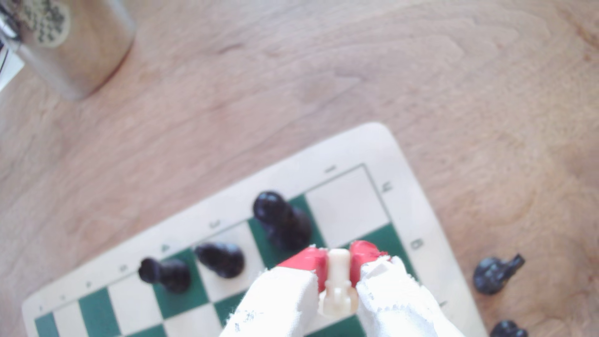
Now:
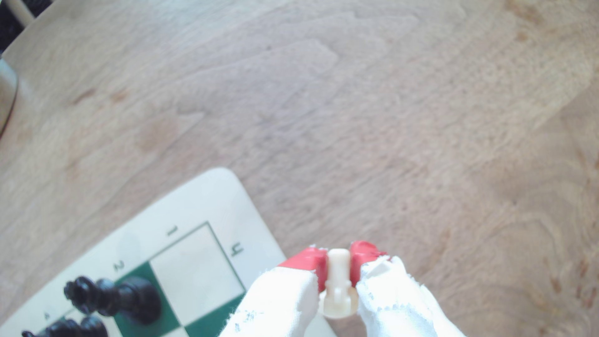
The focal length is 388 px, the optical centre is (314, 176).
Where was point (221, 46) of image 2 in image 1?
[369, 27]
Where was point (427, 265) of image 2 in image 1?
[520, 213]
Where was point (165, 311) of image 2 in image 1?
[314, 236]
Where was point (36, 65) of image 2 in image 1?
[160, 14]
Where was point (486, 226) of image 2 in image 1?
[560, 191]
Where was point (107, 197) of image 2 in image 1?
[263, 136]
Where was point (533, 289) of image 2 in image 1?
[587, 245]
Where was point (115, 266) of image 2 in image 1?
hidden
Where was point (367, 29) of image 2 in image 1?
[482, 34]
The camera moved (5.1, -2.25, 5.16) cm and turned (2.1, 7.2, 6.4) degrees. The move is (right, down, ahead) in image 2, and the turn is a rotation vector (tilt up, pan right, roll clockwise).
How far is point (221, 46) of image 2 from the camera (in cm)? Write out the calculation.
Same point in image 1: (369, 27)
Lens distortion: too large to triangulate
Depth by eye ≈ 21.4 cm
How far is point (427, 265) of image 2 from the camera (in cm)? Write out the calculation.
Same point in image 1: (520, 213)
Lens distortion: too large to triangulate
Depth by eye ≈ 16.4 cm
